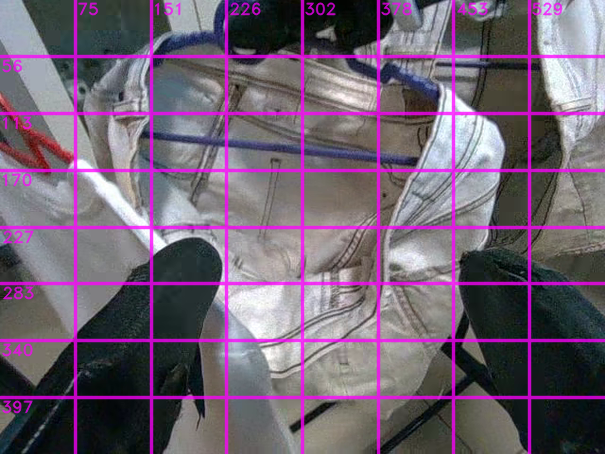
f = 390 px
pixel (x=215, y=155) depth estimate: 32 centimeters
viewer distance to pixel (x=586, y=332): 6 centimeters
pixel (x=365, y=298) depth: 27 centimeters
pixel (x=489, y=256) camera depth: 9 centimeters
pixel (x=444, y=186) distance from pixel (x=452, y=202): 2 centimeters
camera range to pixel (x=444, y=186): 25 centimeters
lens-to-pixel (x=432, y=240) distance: 28 centimeters
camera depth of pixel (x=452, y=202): 26 centimeters
